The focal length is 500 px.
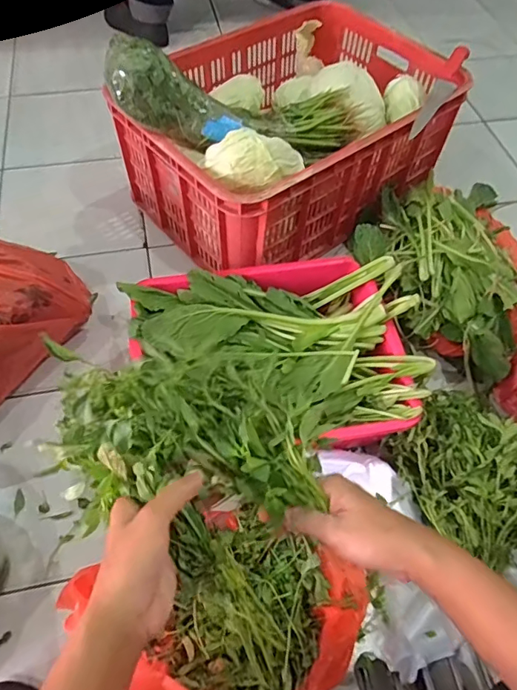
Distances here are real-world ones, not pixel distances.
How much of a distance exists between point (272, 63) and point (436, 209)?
0.55m

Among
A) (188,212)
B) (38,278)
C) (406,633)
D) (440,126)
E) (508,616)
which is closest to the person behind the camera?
(508,616)

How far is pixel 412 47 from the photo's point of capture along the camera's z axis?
1.07 metres

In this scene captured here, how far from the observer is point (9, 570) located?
0.69 meters

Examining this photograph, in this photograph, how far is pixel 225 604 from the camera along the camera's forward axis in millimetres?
374

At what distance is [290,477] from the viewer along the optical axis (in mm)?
396

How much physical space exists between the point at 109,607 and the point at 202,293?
0.58 m

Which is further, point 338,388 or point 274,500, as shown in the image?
point 338,388

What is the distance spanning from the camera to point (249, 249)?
0.87 meters

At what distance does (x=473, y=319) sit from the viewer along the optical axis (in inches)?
33.28

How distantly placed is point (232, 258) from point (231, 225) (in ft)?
0.28

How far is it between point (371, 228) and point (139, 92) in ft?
1.39

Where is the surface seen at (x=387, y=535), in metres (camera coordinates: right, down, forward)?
(0.091, 0.134, 0.355)

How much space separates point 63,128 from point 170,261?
552mm

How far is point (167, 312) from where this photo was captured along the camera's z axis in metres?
0.80

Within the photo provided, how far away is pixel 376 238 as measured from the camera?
0.82 m

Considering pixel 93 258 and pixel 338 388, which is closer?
pixel 338 388

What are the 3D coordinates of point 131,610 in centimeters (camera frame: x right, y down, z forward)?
(-7.6, 15.9, 30.2)

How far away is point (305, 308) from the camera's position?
2.702 ft

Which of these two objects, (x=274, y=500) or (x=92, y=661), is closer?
(x=92, y=661)

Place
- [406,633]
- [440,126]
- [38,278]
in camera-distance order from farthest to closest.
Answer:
[440,126]
[38,278]
[406,633]

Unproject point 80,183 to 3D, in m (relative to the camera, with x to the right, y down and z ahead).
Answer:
(-0.411, -0.373, 1.158)

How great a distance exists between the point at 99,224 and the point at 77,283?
242 mm
